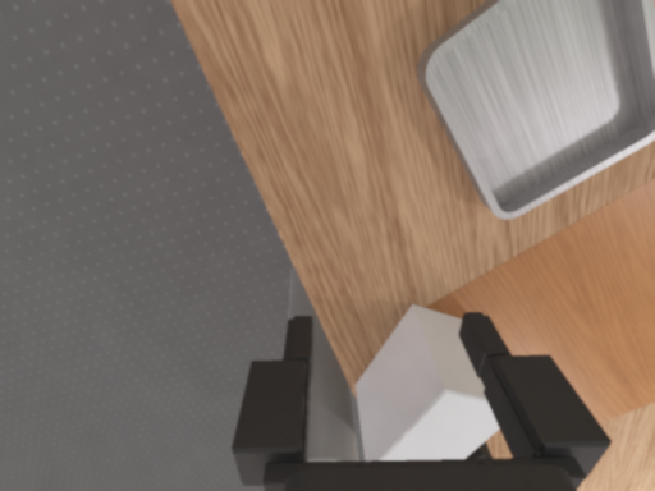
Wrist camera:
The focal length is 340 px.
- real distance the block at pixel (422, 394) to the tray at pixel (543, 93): 186 mm
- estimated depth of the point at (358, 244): 231 mm
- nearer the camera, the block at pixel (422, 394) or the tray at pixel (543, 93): The tray
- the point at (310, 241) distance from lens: 227 mm
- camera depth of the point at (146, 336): 1214 mm
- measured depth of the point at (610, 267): 251 mm
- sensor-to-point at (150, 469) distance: 1698 mm
